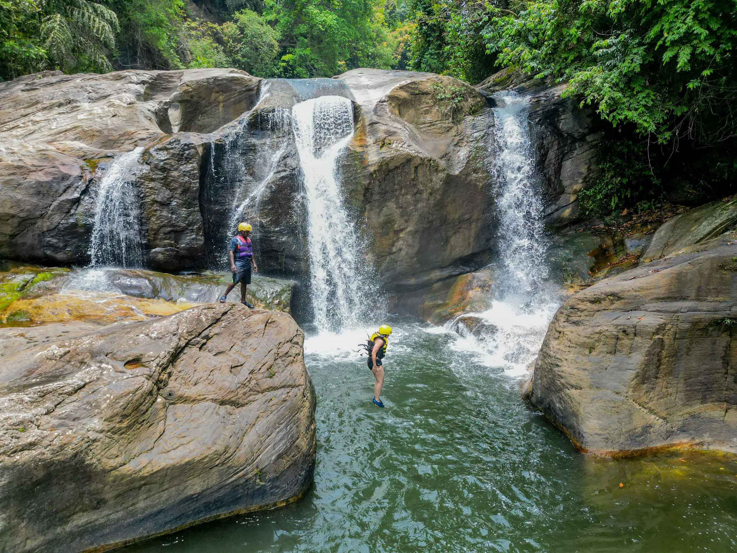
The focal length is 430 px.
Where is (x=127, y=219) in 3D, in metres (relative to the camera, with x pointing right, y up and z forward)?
(-6.10, 1.43, 10.80)

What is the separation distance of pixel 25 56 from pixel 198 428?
16.8 m

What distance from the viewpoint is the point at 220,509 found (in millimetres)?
4496

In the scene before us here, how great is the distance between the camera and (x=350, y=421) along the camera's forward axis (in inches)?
269

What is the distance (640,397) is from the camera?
5879 millimetres

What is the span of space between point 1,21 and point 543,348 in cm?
1859

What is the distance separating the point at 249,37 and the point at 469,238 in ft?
70.1

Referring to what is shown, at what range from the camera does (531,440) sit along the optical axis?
244 inches

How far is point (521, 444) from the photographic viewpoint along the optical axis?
6117mm

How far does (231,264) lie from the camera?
27.4ft

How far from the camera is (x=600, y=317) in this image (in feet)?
21.2

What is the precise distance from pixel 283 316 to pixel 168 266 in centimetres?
633

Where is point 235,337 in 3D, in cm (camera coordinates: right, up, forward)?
(-175, -81, 563)

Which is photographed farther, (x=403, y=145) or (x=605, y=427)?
(x=403, y=145)

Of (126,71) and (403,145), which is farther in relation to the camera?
(126,71)

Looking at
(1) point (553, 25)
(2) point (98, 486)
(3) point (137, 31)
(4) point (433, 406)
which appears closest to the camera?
(2) point (98, 486)

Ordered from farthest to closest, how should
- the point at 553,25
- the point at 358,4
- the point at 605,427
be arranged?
the point at 358,4 → the point at 553,25 → the point at 605,427

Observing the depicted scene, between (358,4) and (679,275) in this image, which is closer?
(679,275)

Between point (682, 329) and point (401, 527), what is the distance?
465 centimetres

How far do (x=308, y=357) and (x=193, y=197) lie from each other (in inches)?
212

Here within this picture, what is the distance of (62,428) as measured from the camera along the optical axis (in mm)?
3947

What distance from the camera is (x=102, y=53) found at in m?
17.4

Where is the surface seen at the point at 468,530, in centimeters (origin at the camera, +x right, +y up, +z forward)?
(108, -273, 460)
